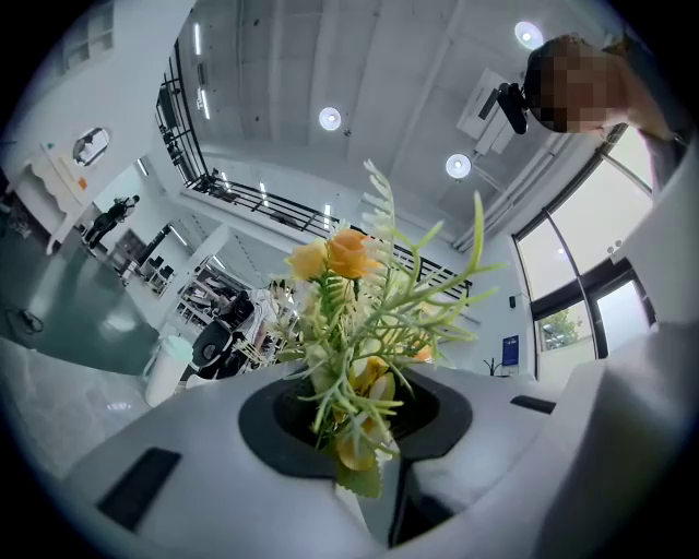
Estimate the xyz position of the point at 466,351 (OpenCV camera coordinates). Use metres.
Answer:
(2.336, 1.525, 2.763)

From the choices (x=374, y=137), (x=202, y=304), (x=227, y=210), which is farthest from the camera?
(x=374, y=137)

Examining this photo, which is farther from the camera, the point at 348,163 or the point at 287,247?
the point at 348,163

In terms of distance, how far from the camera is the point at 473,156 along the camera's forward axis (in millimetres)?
2639

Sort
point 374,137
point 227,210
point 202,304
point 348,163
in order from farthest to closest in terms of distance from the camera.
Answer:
point 348,163
point 374,137
point 227,210
point 202,304

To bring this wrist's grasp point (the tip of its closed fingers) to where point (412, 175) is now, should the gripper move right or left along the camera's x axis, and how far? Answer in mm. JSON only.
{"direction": "right", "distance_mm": 1713}

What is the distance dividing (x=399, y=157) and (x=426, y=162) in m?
0.73

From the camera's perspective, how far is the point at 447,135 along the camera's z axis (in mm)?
2807

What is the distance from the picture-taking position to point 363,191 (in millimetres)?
4302

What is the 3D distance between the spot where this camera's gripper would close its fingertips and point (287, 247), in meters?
3.13

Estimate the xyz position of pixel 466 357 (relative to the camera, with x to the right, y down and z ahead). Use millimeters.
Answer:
(2289, 1624, 2676)

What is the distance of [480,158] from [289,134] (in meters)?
5.35

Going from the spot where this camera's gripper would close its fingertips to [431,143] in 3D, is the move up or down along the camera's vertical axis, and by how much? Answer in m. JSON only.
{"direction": "up", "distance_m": 3.274}

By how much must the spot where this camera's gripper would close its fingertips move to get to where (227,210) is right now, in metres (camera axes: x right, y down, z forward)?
(-2.707, -1.491, 2.877)

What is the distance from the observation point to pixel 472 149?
274.1 centimetres

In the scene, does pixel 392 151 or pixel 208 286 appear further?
pixel 392 151

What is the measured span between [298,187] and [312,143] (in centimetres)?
160.5

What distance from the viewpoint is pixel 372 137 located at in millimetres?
3646

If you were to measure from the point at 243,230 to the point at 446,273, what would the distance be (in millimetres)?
4531

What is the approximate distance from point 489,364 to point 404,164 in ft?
16.35

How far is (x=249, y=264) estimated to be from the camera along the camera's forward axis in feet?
13.92

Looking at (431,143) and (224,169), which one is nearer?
(431,143)

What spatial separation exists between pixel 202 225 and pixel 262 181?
2.32 m

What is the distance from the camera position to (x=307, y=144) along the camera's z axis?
4.39 metres

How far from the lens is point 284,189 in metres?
4.51

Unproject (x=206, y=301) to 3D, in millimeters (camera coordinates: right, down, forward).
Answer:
(-2709, 495, 2511)

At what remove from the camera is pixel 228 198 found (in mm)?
3462
